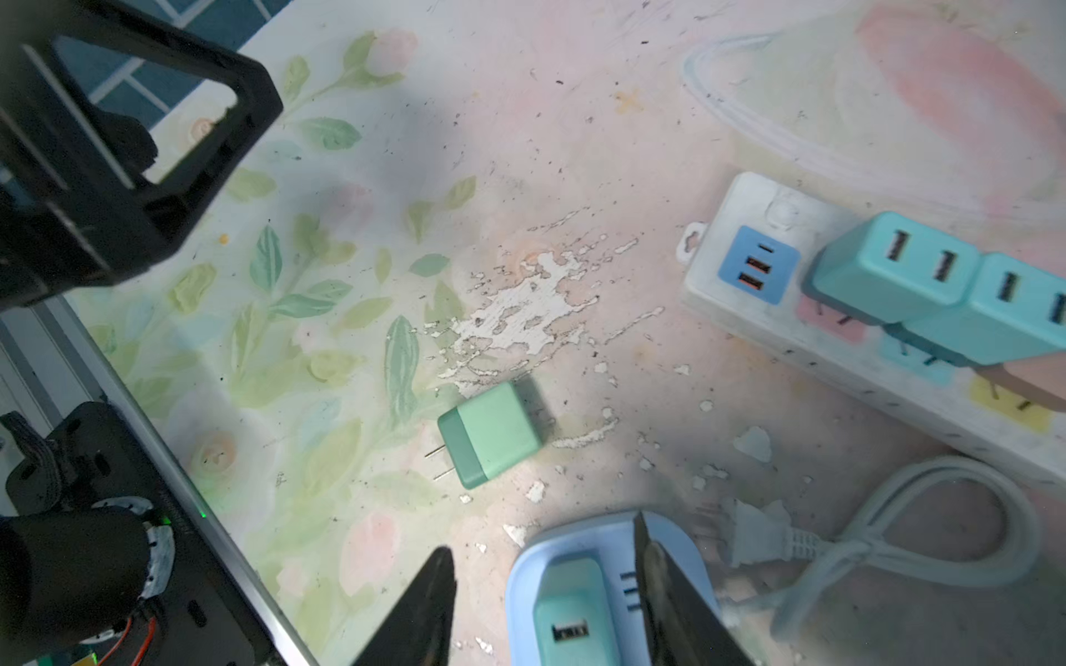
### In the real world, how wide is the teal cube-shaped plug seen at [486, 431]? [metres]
Looks like 0.046 m.

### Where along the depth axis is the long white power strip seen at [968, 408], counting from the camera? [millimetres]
It's roughly 181 mm from the lens.

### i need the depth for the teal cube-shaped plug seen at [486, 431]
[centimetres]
Depth: 20.2 cm.

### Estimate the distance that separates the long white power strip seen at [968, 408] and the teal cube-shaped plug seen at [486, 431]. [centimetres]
Roughly 23.7 cm in a straight line.

